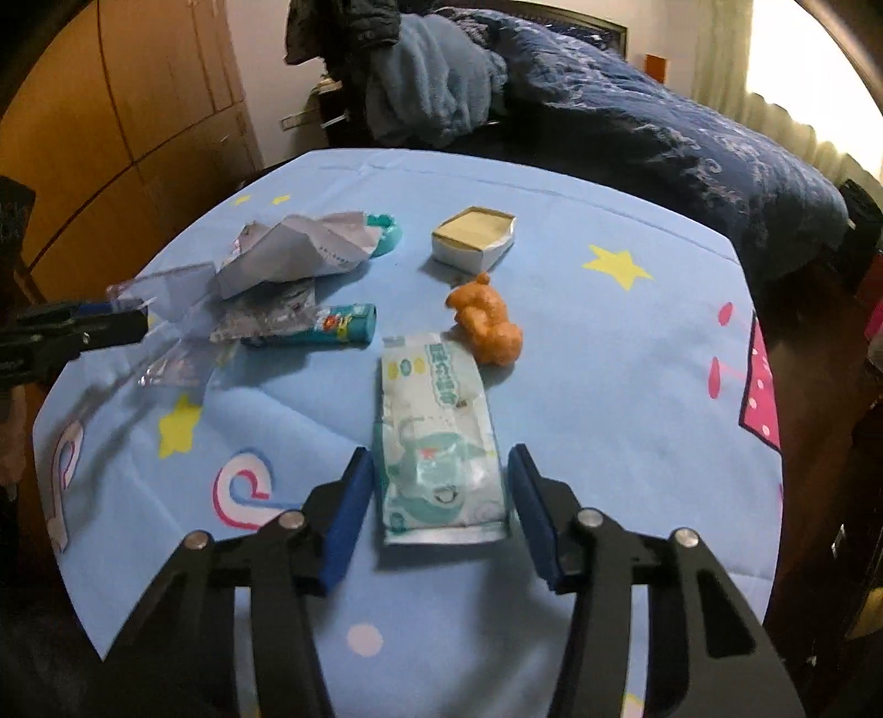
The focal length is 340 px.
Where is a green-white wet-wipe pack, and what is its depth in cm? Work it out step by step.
Pixel: (439, 442)
Opposite edges: (377, 441), (494, 436)
Apparent span = √((494 − 377)² + (441 − 436)²) = 117 px
Actual span ≈ 4.2 cm
Distance = focal length × actual span / apparent span = 340 × 4.2 / 117 = 12.2 cm
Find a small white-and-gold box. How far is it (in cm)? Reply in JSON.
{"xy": [474, 235], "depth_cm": 19.3}
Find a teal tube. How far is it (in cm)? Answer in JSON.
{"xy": [331, 326], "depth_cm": 16.6}
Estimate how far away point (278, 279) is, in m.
0.179
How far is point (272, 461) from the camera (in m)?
0.134
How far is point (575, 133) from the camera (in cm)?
53.5
